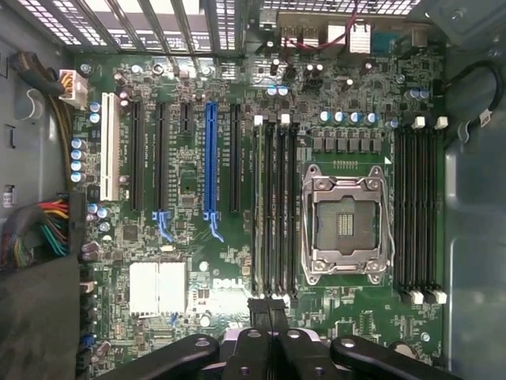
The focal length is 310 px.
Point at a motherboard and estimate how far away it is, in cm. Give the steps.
Position in the image: (255, 177)
Edges: (87, 216), (442, 206)
Span in pixels = √((442 - 87)² + (216 - 206)²) = 355 px
Physical span ≈ 30.3 cm
Distance = focal length · physical span / span in pixels = 310 · 30.3 / 355 = 26.5 cm
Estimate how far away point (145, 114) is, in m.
0.262
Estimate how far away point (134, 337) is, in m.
0.260
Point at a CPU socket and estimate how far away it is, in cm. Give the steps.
Position in the image: (346, 235)
Edges: (347, 177), (347, 273)
Span in pixels = 273 - 177 = 96 px
Physical span ≈ 8.2 cm
Distance = focal length · physical span / span in pixels = 310 · 8.2 / 96 = 26.5 cm
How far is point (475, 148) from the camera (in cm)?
24.7
